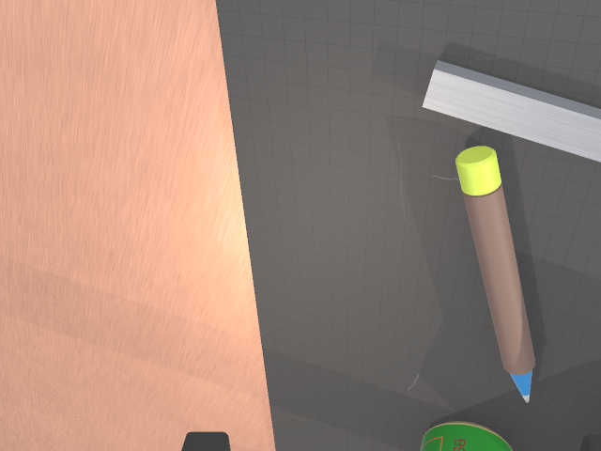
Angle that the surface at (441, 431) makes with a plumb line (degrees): 0
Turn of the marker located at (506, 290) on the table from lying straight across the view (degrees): 68
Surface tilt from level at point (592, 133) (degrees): 0
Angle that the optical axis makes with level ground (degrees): 48
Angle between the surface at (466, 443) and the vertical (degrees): 0
